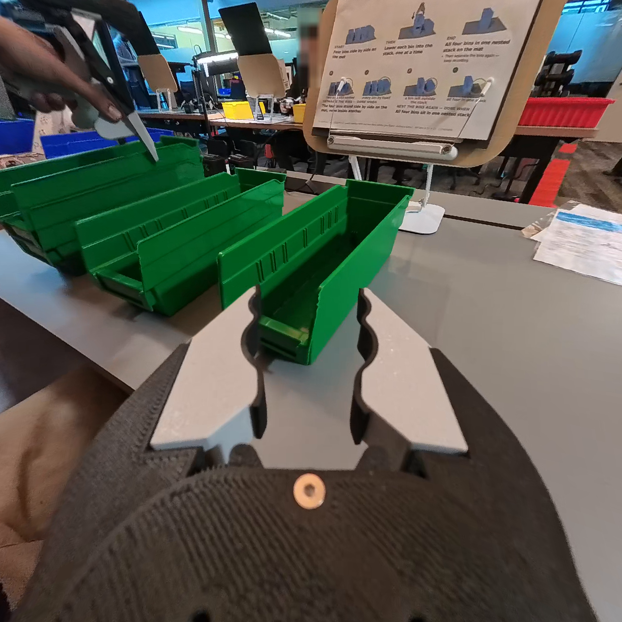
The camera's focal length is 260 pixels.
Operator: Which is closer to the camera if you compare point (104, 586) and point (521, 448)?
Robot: point (104, 586)
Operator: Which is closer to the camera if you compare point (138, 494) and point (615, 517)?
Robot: point (138, 494)
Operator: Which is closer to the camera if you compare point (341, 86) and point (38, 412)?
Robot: point (38, 412)
